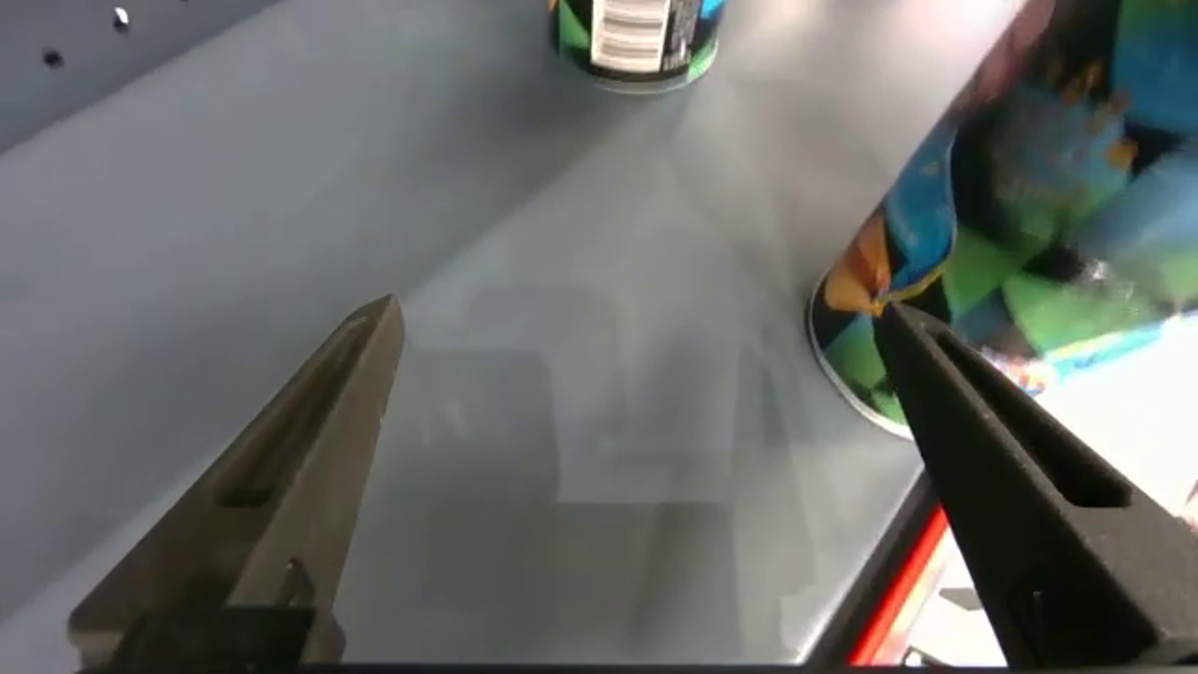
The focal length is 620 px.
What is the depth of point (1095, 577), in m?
0.07
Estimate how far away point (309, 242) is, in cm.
19.8
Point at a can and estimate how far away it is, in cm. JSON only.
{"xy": [642, 43], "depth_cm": 20.8}
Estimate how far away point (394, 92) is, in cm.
22.9
